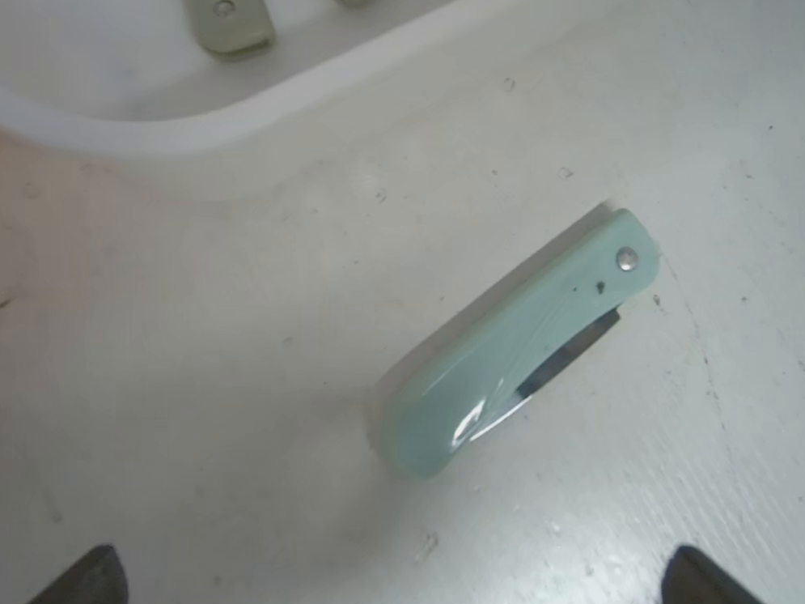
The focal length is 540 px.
What distance is the pale mint fruit knife at (497, 352) from the camera at? Reply in plain English. The camera is 15.6 centimetres from the pale mint fruit knife at (497, 352).
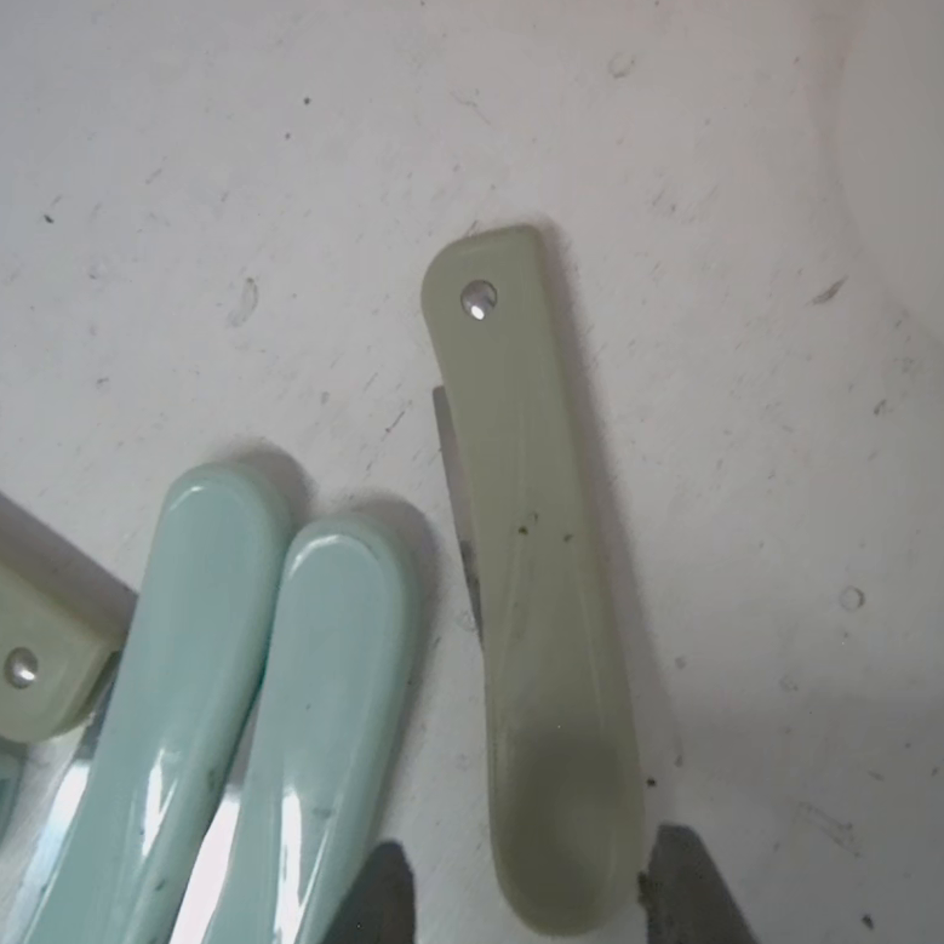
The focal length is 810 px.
What distance is the clamped grey-green knife at (562, 744) from the camera at? Reply in plain English. The camera is 11.9 centimetres from the clamped grey-green knife at (562, 744).
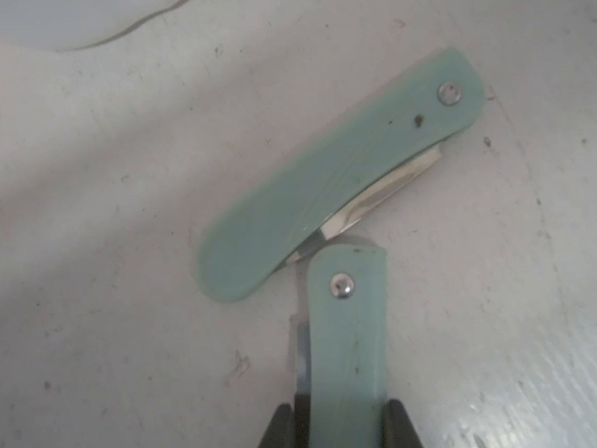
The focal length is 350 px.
What distance is the pale mint fruit knife at (381, 147) from the camera at? Reply in plain English. The camera is 10.0 centimetres from the pale mint fruit knife at (381, 147).
